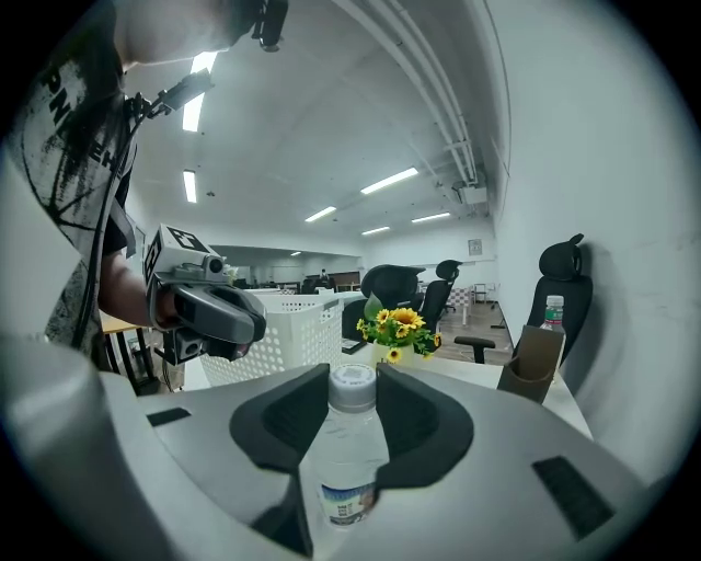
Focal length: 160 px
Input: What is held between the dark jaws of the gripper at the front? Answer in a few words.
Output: A clear plastic bottle
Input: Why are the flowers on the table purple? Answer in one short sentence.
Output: The flowers are yellow, not purple.
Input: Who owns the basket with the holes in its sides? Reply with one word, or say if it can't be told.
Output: Unknown
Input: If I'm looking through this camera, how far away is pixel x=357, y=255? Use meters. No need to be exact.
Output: 7.2 m.
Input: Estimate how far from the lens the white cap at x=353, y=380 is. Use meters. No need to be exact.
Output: 0.1 m.
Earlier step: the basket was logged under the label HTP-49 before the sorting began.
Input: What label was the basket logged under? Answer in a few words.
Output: HTP-49
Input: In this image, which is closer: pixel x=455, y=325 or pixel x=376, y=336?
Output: Pixel x=376, y=336.
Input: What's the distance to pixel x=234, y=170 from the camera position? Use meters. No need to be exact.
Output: 3.0 m.
